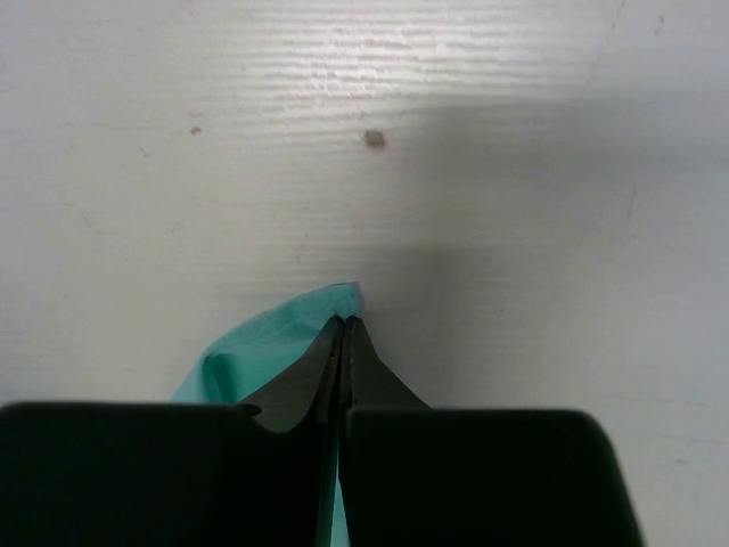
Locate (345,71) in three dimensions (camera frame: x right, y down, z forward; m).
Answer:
(-0.005, -0.059, 0.124)

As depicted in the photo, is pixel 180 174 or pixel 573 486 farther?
pixel 180 174

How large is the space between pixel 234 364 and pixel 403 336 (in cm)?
6.1

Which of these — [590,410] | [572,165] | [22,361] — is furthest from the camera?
[22,361]

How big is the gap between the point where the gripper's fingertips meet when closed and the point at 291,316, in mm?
19

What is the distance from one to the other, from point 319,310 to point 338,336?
25 mm

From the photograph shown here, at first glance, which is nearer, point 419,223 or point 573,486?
point 573,486

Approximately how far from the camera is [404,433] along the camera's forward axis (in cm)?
3.3

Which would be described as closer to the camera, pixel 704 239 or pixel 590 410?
pixel 704 239

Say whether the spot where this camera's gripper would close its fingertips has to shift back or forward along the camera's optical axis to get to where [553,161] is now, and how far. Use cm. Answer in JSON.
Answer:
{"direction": "back", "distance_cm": 2.4}

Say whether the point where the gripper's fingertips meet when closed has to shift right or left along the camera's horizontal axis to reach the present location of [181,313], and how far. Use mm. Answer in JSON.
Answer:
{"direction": "left", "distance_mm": 58}

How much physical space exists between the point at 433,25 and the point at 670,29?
59mm

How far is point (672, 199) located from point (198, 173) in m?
0.14

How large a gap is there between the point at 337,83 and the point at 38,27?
0.09m

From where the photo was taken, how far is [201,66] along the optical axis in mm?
129

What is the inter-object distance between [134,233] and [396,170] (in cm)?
9.0

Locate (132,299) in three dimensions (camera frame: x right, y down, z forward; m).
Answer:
(-0.082, 0.007, 0.157)

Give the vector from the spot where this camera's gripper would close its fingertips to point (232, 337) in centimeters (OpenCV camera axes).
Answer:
(-4.0, 0.4, 0.7)

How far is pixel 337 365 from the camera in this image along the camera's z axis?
0.10m

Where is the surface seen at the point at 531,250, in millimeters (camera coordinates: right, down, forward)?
(50, -9, 134)

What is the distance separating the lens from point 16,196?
0.15m

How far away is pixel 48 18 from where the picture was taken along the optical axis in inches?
5.12

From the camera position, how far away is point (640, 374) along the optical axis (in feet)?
0.46

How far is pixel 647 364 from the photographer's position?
140 millimetres

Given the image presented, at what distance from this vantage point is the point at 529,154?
0.410 feet

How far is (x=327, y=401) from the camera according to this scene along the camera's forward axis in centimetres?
8.2

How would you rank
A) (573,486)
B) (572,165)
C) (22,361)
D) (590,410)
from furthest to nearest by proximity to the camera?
1. (22,361)
2. (590,410)
3. (572,165)
4. (573,486)
